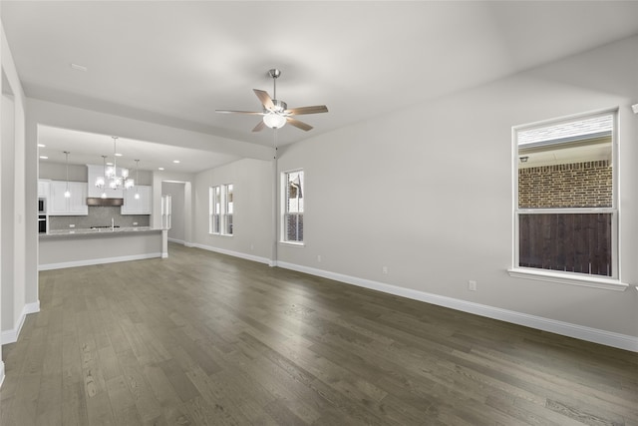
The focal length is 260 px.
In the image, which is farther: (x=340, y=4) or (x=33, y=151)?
(x=33, y=151)

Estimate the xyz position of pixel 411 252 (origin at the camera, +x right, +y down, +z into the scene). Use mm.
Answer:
(1409, 609, 4016)

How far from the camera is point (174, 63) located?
9.28 feet

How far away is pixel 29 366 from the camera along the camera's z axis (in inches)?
88.3

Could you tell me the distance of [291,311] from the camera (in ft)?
11.5

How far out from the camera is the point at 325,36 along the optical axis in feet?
7.91

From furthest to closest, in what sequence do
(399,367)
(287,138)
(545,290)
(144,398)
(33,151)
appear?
(287,138) → (33,151) → (545,290) → (399,367) → (144,398)

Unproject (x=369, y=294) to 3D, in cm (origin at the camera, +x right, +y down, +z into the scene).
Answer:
(81, 131, 421)

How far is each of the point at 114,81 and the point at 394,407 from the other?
441 cm

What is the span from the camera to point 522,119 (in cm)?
305

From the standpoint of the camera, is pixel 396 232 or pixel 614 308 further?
pixel 396 232

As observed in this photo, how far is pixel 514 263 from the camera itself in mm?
3141

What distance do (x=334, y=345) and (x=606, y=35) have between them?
3914 millimetres

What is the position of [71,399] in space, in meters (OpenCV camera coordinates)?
(-1.74, 1.31, 1.84)

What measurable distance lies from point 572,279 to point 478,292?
94cm

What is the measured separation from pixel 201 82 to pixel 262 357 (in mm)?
3175

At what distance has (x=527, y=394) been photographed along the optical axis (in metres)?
1.91

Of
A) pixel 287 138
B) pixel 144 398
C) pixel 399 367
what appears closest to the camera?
pixel 144 398

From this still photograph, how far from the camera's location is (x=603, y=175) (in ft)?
8.81

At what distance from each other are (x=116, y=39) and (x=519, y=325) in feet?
16.9

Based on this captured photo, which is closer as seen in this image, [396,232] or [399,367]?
[399,367]

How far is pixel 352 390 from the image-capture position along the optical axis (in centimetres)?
195

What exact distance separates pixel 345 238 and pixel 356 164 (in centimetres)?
140
